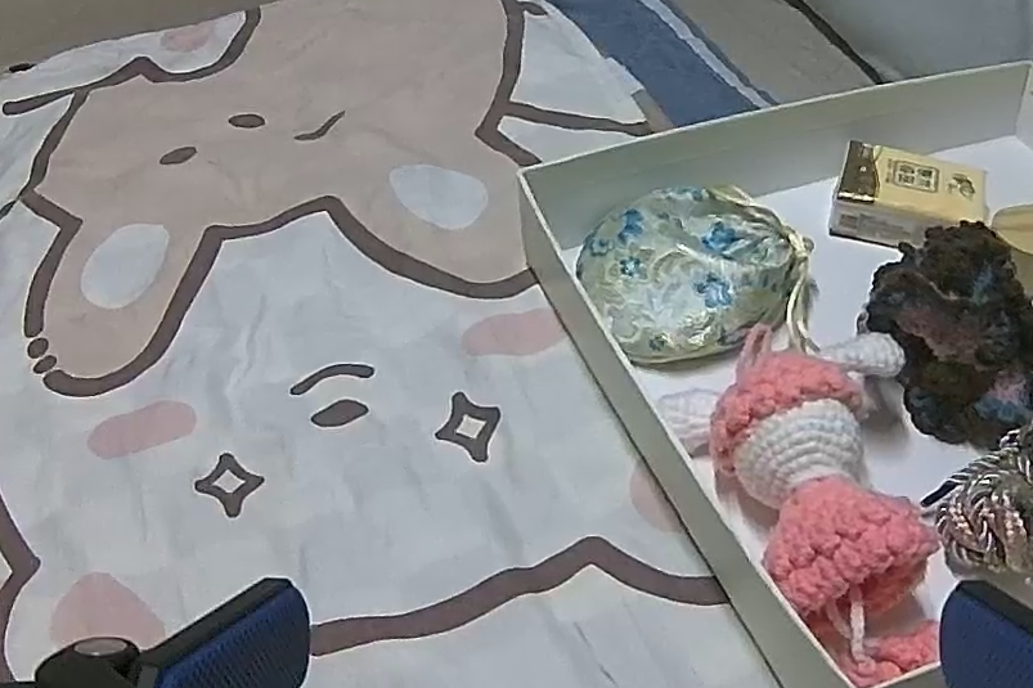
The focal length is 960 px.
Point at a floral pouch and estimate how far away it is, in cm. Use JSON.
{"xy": [679, 283], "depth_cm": 38.6}
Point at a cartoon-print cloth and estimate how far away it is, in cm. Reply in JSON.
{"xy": [113, 328], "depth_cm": 39.9}
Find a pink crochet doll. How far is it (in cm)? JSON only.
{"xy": [814, 457], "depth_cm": 30.8}
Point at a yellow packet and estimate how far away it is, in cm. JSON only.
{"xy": [911, 193], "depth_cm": 43.4}
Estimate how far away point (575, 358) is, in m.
0.397
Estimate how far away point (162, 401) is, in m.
0.372
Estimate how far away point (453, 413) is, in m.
0.380
